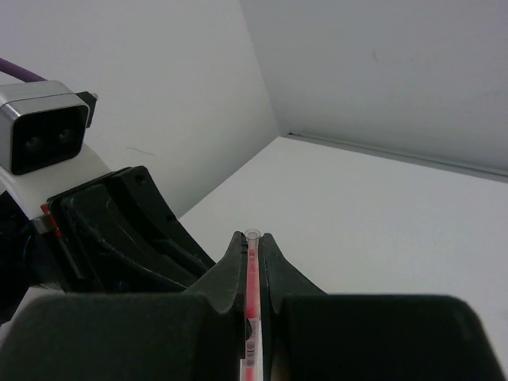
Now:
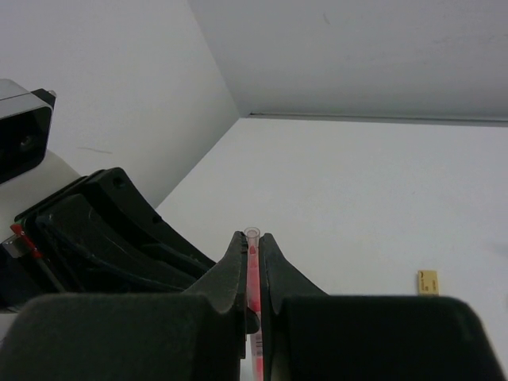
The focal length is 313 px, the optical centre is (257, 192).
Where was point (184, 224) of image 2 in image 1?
[210, 232]
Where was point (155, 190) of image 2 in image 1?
[189, 194]
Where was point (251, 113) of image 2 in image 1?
[290, 132]
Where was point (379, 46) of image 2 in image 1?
[424, 88]
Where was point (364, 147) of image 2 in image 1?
[394, 186]
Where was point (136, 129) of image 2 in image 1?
[179, 136]
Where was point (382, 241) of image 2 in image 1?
[395, 285]
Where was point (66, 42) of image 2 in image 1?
[130, 53]
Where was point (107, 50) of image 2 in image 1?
[165, 62]
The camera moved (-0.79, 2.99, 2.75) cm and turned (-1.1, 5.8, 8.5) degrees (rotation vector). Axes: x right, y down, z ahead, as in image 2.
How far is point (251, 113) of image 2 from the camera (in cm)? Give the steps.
Match in image 1: (290, 132)
Lens distortion: small
With the camera's turn undone = (290, 132) rotated by (1.1, -5.8, -8.5) degrees = (249, 124)
Shift in y = 124 - 113 = 11 px
Pixels from centre = 124 - 192 = -68 px
Depth = (focal length · move down - pixels from centre · move ahead) / shift = (313 · 2.99 - (-68) · 2.75) / 11 = (935.87 - (-187)) / 11 = 1122.87 / 11 = 102.1 cm
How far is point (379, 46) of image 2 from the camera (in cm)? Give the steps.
Match in image 1: (424, 88)
Lens distortion: small
With the camera's turn undone = (424, 88) rotated by (1.1, -5.8, -8.5) degrees = (370, 66)
Shift in y = 66 - 46 = 20 px
Pixels from centre = 66 - 192 = -126 px
Depth = (focal length · move down - pixels from centre · move ahead) / shift = (313 · 2.99 - (-126) · 2.75) / 20 = (935.87 - (-346.5)) / 20 = 1282.37 / 20 = 64.1 cm
